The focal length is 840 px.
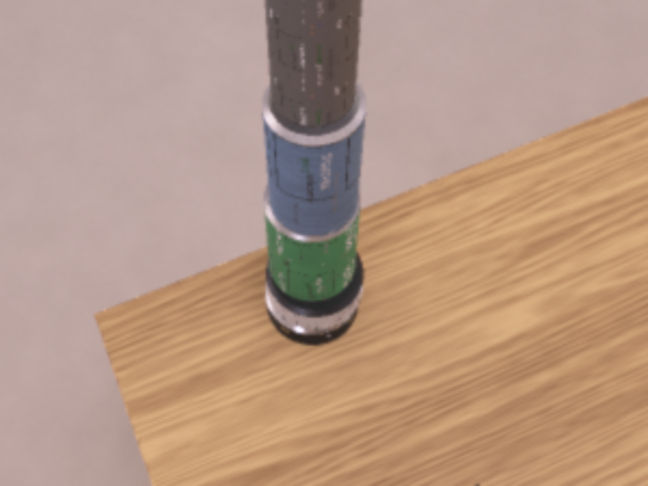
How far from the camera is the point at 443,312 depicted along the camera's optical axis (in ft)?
2.59

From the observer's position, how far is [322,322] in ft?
2.37

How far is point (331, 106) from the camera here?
1.630 ft

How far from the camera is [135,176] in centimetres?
185.3

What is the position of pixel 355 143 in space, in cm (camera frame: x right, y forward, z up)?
(1.9, 53.4, 6.3)

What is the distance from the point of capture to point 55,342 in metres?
1.65

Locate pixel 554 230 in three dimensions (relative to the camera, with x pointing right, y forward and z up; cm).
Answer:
(22.0, 83.3, 1.3)

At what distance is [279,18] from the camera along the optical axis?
438mm

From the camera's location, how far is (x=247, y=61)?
2.02 metres

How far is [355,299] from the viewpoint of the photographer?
28.40 inches

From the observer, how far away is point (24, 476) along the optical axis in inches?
59.99

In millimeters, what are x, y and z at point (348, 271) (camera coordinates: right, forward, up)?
(20, 696, -23)
